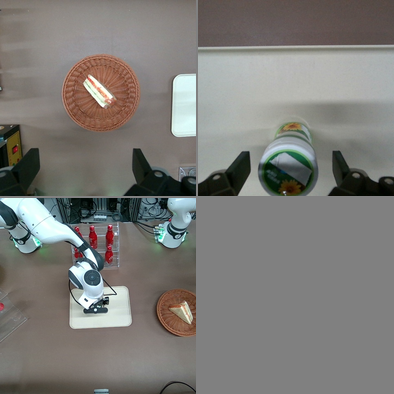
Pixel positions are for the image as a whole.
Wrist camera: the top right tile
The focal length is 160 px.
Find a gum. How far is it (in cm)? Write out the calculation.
Pixel: (289, 165)
Opposite edges: (260, 160), (316, 160)
Apparent size = 316 − 260 = 56 px
True size ≈ 4.9 cm
Distance from the camera = focal length × true size / apparent size = 160 × 4.9 / 56 = 14.0 cm
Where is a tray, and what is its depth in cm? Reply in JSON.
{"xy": [217, 82], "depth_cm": 21.7}
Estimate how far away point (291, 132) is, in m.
0.171
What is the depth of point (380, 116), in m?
0.221
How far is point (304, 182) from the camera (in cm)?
13.8
